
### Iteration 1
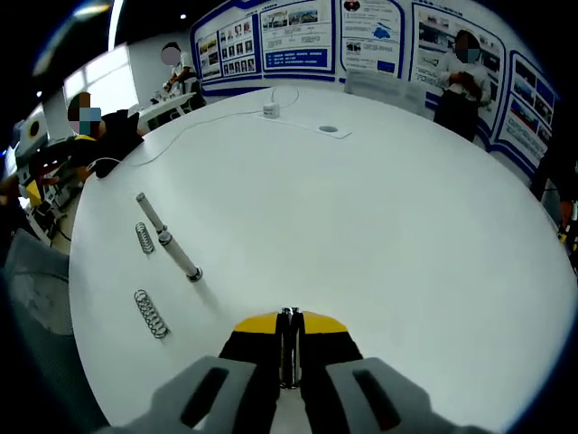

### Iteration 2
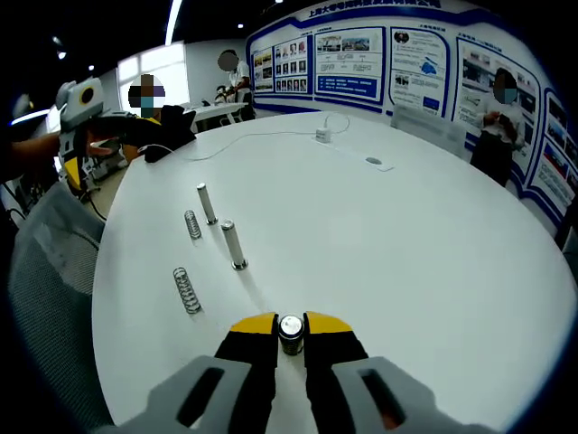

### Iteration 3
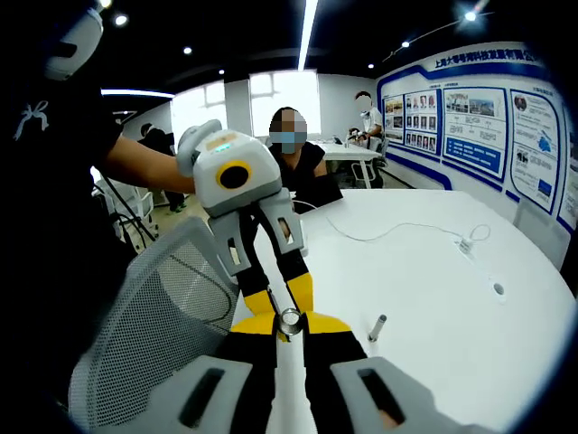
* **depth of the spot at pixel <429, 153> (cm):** 232.6
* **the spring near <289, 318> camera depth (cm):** 11.2
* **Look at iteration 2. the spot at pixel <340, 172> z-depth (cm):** 35.6
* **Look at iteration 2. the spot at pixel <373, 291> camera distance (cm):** 16.5
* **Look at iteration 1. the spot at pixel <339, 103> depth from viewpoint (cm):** 58.1
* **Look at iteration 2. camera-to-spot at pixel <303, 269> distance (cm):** 18.9
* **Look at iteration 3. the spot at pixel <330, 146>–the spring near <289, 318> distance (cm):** 287.7
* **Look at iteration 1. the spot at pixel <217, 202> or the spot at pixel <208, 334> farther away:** spot at pixel <217, 202>
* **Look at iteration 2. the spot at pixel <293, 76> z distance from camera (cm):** 251.6
